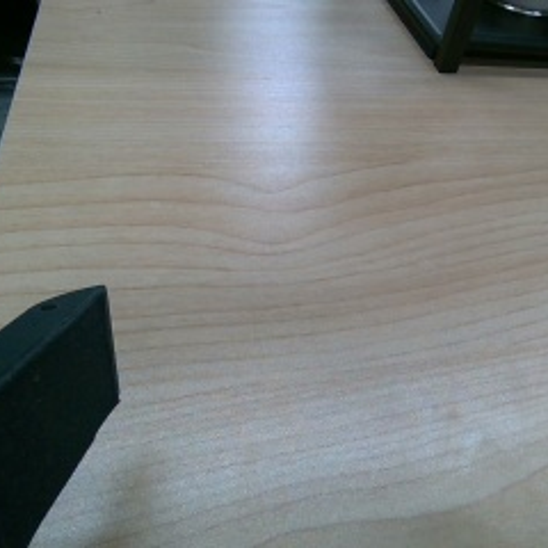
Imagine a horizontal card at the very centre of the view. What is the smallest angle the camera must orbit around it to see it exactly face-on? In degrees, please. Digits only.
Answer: 40
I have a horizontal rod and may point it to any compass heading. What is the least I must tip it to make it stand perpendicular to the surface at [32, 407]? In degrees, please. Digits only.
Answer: 10
